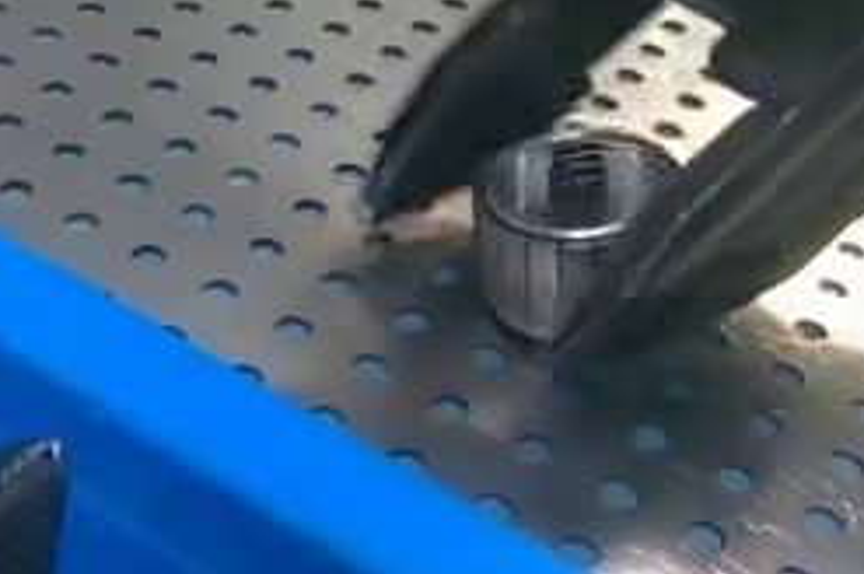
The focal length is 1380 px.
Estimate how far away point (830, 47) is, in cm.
21.3
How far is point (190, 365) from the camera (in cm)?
14.5
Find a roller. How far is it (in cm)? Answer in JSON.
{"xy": [578, 222], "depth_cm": 23.7}
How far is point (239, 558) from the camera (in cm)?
13.9
